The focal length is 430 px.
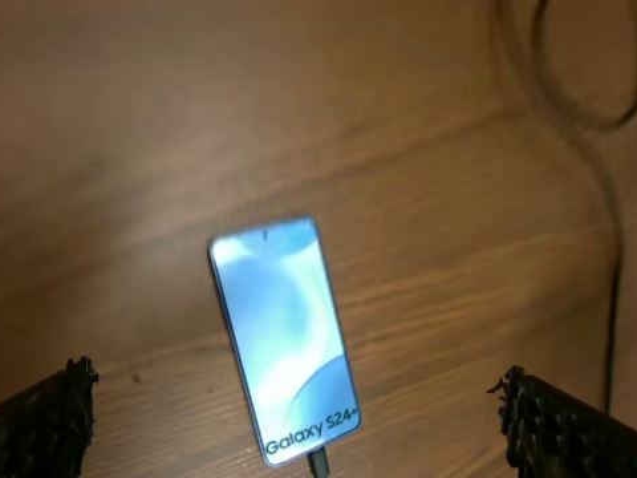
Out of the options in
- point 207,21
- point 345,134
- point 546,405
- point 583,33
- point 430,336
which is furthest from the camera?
point 583,33

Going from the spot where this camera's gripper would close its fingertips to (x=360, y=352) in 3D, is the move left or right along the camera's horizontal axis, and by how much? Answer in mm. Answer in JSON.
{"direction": "right", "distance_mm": 35}

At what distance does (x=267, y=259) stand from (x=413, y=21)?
0.730 ft

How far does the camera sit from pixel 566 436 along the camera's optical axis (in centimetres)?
7.7

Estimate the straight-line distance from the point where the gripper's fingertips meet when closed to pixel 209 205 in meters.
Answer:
0.203

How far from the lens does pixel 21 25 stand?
0.237 meters

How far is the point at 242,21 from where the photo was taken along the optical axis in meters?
0.288

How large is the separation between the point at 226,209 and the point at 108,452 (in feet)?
0.542

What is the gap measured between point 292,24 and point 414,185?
0.149 meters

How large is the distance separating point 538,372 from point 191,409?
30.7 cm

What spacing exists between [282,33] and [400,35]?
9.8cm

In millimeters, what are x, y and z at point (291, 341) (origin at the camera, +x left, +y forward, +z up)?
(19, 293, -70)

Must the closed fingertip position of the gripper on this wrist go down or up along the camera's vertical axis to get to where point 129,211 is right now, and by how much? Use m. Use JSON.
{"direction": "up", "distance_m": 0.051}

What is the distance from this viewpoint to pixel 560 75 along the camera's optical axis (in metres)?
0.409

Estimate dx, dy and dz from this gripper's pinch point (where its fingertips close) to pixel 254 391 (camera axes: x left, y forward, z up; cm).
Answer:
(3.8, 18.9, -6.7)

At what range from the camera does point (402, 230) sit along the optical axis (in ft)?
1.111

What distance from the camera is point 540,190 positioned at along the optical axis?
398mm

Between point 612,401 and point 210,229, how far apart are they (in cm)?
43.2

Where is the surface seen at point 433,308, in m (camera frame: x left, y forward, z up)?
(-0.092, 0.350, -0.056)

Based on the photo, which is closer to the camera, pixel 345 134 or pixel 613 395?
pixel 345 134

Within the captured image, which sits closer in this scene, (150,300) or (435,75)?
(150,300)

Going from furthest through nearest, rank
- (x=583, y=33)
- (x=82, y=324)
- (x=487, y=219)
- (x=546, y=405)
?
(x=583, y=33)
(x=487, y=219)
(x=82, y=324)
(x=546, y=405)

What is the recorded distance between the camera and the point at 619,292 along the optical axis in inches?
17.40

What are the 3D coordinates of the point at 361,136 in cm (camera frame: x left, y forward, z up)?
(-3.2, 32.4, 7.7)

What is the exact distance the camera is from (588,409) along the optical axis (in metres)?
0.076

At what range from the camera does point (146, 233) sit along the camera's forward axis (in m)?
0.263

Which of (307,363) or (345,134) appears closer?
(307,363)
